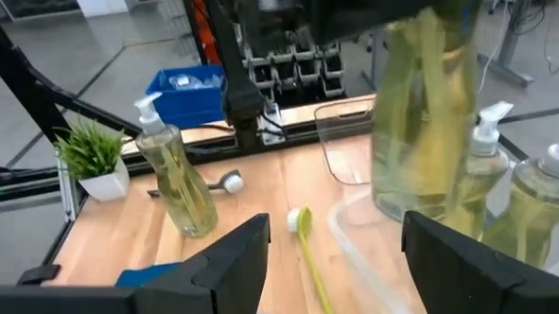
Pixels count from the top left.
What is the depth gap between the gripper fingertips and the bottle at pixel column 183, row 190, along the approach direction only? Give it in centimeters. 34.3 centimeters.
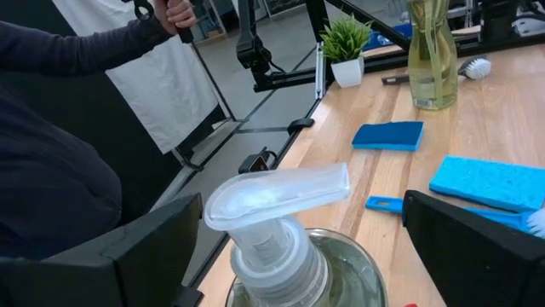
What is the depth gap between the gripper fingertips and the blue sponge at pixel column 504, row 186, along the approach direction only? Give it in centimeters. 17.6 centimeters.
